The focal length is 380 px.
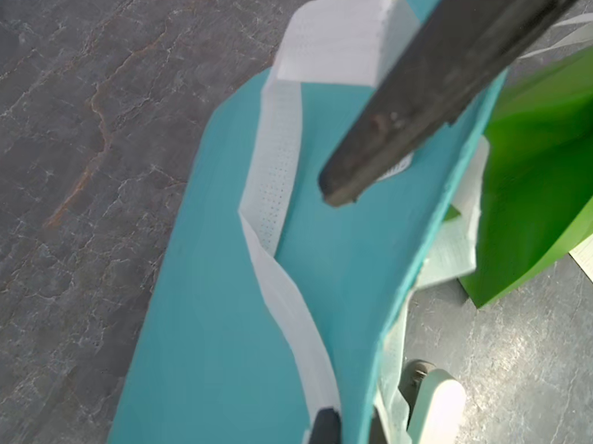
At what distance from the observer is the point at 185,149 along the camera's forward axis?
34.8 cm

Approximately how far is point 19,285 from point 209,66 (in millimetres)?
227

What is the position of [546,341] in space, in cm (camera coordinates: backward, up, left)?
(-33.2, -10.2, -22.9)

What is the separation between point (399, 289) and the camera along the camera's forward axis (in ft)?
0.245

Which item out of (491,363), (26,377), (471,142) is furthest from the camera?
(491,363)

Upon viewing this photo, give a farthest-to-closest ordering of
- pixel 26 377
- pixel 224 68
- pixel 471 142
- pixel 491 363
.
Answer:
pixel 224 68 → pixel 491 363 → pixel 26 377 → pixel 471 142

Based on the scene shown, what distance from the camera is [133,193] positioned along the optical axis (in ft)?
1.104

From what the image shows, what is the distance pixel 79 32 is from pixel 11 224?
0.168 m

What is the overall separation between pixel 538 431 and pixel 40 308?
16.20 inches

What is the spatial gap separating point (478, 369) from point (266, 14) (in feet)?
1.219

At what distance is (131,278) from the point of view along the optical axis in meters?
0.321

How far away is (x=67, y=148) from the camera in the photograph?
341 millimetres

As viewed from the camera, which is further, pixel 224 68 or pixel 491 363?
pixel 224 68

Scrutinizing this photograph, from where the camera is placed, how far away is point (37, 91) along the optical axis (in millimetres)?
350

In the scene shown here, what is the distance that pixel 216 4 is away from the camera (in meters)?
0.384

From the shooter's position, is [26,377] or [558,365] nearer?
[26,377]

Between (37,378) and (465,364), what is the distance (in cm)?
33.1

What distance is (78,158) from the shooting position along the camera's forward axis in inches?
13.37

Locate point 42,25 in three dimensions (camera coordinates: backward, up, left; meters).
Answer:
(-0.364, 0.164, 0.222)

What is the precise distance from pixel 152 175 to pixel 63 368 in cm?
15.0

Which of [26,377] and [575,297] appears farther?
[575,297]

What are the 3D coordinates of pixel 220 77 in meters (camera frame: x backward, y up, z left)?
(-0.366, 0.127, 0.068)

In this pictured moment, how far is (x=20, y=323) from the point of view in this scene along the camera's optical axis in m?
0.309
